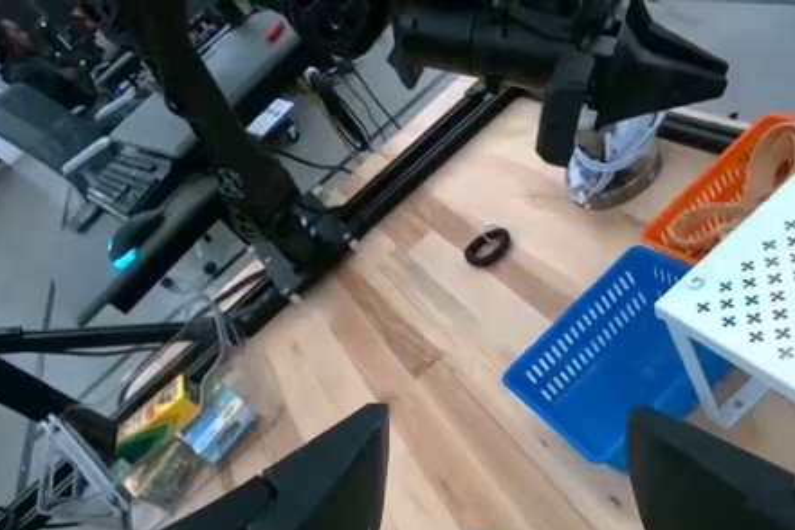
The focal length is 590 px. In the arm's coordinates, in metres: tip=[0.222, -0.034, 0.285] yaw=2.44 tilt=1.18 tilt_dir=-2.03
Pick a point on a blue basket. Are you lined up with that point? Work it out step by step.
Blue basket: at (603, 368)
Going straight down, the gripper lands: below the picture
Error right in the picture ≈ -0.041 m
Error up in the picture ≈ 0.240 m
Picture right, in the arm's axes = (cos(yaw), sin(yaw)) = (cos(2.44), sin(2.44)) = (-0.764, 0.645)
Picture up, in the arm's axes = (-sin(yaw), cos(yaw)) = (-0.645, -0.764)
Move = error right × picture right + error up × picture up = -0.041 × (-0.764, 0.645) + 0.240 × (-0.645, -0.764) = (-0.123, -0.210) m
New position = tip + move = (0.222, -0.034) + (-0.123, -0.210) = (0.099, -0.244) m
Distance to move = √((-0.123)² + (-0.210)²) = 0.243 m
Lined up (within 0.02 m)? 0.243 ≥ 0.02, so no
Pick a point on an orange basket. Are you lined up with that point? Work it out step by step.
Orange basket: at (718, 186)
Going straight down, the gripper lands: below the picture
Error right in the picture ≈ 0.091 m
Error up in the picture ≈ 0.349 m
Picture right, in the arm's axes = (cos(yaw), sin(yaw)) = (cos(2.44), sin(2.44)) = (-0.764, 0.645)
Picture up, in the arm's axes = (-sin(yaw), cos(yaw)) = (-0.645, -0.764)
Move = error right × picture right + error up × picture up = 0.091 × (-0.764, 0.645) + 0.349 × (-0.645, -0.764) = (-0.295, -0.208) m
New position = tip + move = (0.222, -0.034) + (-0.295, -0.208) = (-0.073, -0.242) m
Distance to move = √((-0.295)² + (-0.208)²) = 0.361 m
Lined up (within 0.02 m)? 0.361 ≥ 0.02, so no
